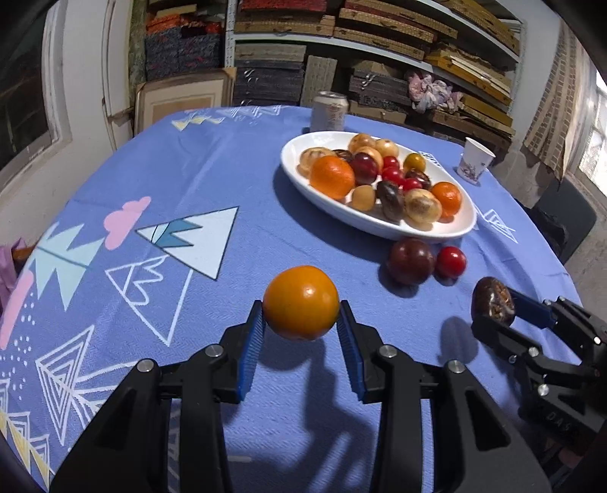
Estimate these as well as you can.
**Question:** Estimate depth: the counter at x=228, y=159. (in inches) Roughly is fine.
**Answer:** Roughly 12 in

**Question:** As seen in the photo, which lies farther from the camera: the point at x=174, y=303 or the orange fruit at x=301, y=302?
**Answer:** The point at x=174, y=303

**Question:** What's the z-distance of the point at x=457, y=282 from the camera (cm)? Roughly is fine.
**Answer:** Roughly 19 cm

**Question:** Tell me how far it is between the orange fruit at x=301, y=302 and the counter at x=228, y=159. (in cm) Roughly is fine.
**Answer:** Roughly 28 cm

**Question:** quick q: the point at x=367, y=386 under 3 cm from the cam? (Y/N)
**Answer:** N

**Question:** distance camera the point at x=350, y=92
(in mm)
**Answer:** Roughly 1143 mm

